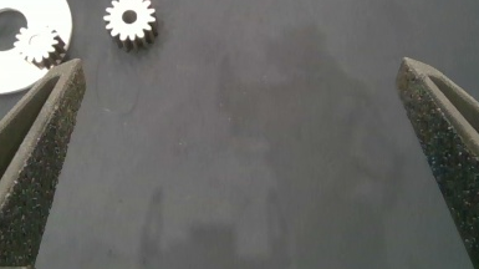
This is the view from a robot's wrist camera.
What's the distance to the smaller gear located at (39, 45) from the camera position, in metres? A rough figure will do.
0.38m.
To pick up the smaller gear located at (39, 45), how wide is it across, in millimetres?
46mm.
